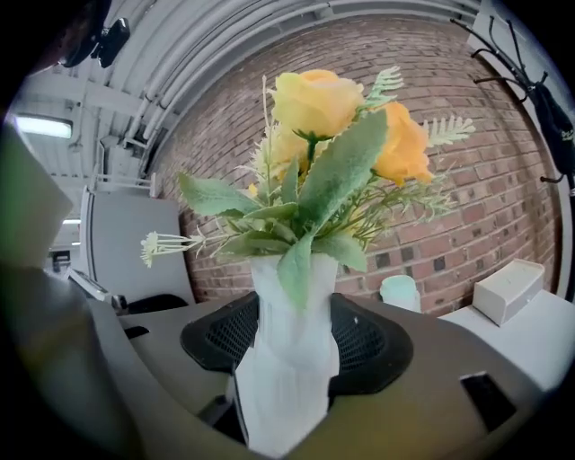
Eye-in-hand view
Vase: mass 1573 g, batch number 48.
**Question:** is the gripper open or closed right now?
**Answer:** I can't tell for sure from this photo whether the gripper is open or closed.

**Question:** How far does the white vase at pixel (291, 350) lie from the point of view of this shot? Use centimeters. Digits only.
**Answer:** 7.8

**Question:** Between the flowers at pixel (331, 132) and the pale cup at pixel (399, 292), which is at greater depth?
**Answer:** pale cup

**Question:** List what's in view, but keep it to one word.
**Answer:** Flowers

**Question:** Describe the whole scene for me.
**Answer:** A vase of yellow and orange flowers with green leaves stands in front of a black mesh object on a grey surface. Behind it are a brick wall, a pale cup and a white box, with a black rack on the right. White pipes run along the ceiling.

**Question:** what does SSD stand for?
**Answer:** Solid-state drive

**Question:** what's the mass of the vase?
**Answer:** The vase has a mass of 1573 g.

